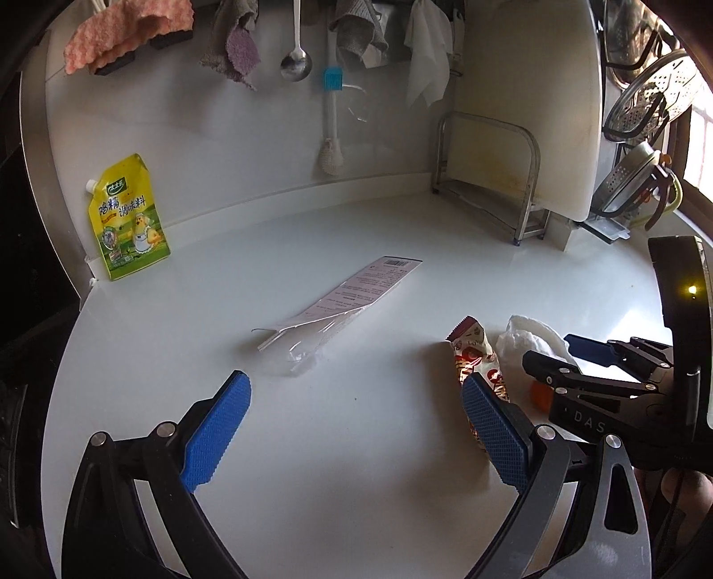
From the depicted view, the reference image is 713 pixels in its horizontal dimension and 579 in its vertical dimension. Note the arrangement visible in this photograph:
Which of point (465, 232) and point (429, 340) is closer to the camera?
point (429, 340)

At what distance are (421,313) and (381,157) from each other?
313mm

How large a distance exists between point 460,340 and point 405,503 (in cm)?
12.0

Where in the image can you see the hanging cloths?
[129,35]

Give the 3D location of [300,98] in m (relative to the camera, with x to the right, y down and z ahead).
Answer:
(-0.083, -0.295, 0.318)

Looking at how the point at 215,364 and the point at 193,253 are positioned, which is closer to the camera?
the point at 215,364

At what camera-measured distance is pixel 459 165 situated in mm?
412

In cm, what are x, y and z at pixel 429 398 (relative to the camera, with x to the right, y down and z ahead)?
(5.3, 7.3, 18.4)

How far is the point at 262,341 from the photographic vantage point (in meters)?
0.23

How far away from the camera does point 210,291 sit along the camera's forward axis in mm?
284

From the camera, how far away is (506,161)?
0.31m

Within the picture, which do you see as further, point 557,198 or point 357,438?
point 557,198

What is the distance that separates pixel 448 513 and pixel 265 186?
0.45m

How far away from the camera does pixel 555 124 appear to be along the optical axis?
0.726ft

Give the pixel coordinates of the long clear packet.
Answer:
[343,298]

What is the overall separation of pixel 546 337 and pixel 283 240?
331mm

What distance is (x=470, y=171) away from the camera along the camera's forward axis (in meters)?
0.39

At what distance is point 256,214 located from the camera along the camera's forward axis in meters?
0.40

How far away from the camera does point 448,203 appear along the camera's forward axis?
45.2cm
